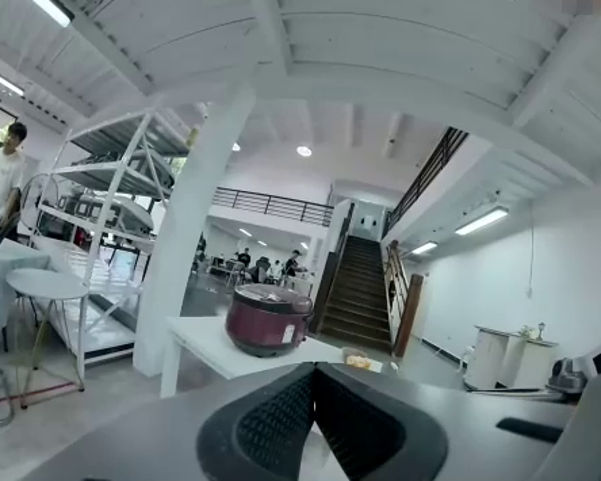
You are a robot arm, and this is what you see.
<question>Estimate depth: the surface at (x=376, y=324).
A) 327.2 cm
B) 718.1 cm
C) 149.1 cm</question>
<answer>A) 327.2 cm</answer>
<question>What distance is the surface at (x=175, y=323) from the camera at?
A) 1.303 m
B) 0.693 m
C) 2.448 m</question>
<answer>B) 0.693 m</answer>
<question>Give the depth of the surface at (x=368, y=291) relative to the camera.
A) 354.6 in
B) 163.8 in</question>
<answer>B) 163.8 in</answer>
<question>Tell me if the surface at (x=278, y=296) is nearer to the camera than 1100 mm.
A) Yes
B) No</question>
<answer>A) Yes</answer>
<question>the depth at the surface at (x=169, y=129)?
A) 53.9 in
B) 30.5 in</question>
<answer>A) 53.9 in</answer>
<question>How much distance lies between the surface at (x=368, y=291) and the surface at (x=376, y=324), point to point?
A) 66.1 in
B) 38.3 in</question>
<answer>B) 38.3 in</answer>
